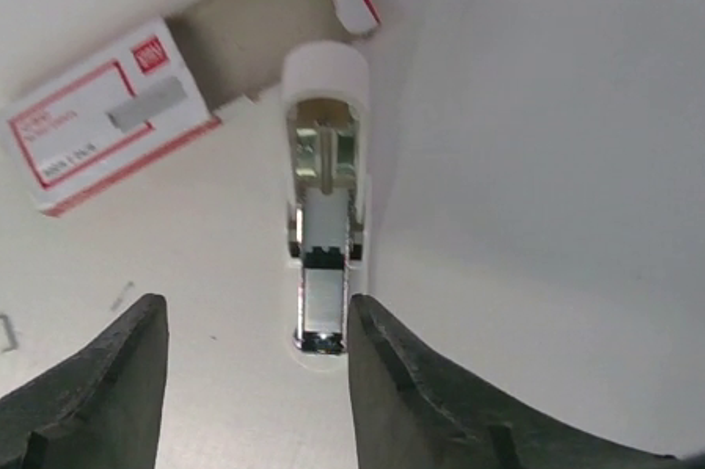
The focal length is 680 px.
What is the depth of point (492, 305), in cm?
22.3
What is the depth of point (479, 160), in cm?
22.1
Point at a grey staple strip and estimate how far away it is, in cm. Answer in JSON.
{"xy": [151, 104], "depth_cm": 21.8}
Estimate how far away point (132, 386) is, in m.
0.105
